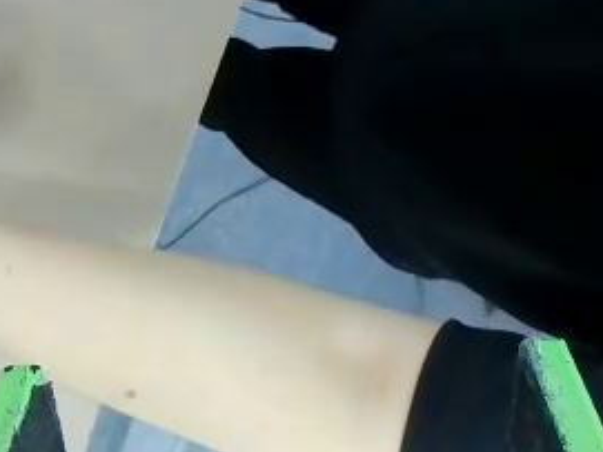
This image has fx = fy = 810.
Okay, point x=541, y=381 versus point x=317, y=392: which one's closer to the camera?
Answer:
point x=541, y=381
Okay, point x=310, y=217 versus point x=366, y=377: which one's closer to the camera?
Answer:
point x=366, y=377
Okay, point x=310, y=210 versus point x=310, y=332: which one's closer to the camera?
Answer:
point x=310, y=332
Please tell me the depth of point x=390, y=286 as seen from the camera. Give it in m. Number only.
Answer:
2.188
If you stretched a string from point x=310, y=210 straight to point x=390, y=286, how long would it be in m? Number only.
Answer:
0.399
